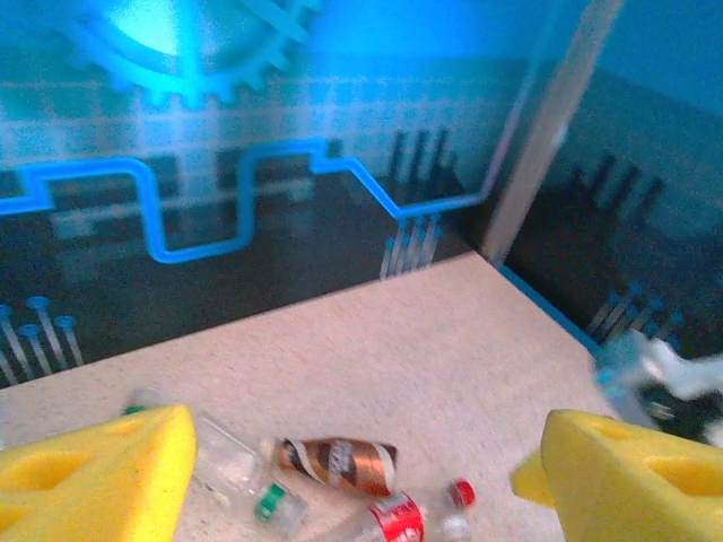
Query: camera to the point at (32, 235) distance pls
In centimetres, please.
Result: 46.0 cm.
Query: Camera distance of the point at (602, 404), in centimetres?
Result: 69.2 cm.
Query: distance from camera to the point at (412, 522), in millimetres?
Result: 450 mm.
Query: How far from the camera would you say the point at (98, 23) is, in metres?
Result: 0.384 m.
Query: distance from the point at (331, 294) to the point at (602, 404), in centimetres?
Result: 47.7 cm.
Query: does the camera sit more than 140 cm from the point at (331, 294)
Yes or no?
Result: No.
